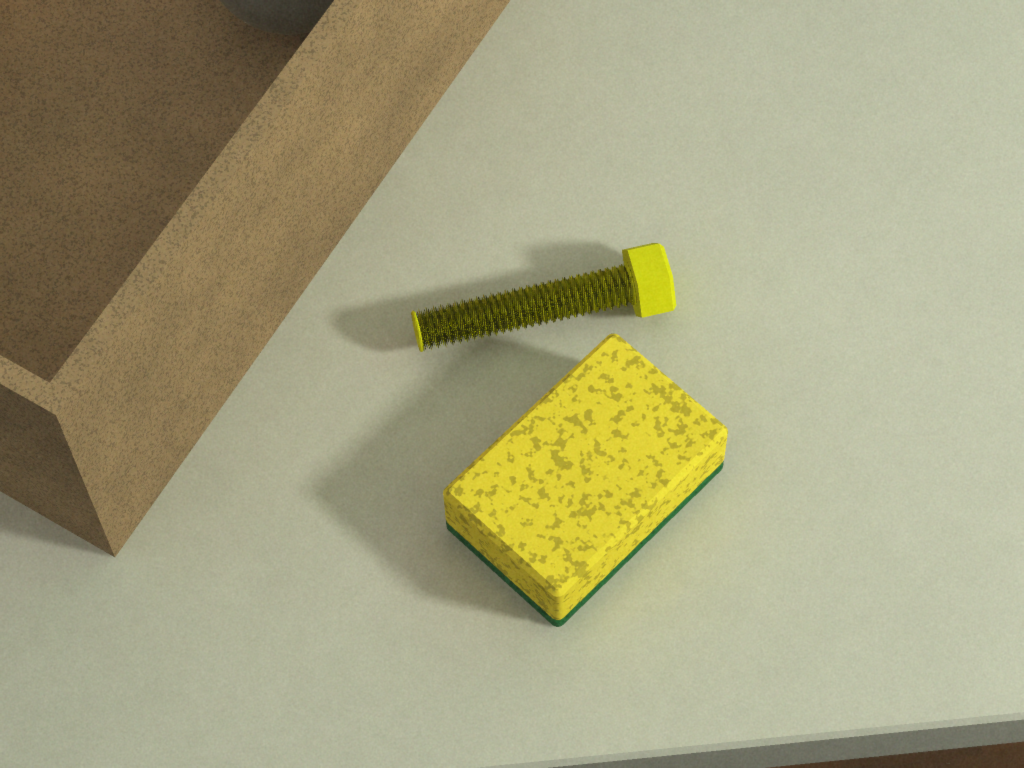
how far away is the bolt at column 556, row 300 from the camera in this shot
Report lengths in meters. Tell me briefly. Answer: Approximately 0.939 meters.
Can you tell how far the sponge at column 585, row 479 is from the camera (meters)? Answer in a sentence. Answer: I'd estimate 0.894 meters.
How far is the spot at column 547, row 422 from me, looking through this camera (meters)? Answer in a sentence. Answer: I'd estimate 0.903 meters.
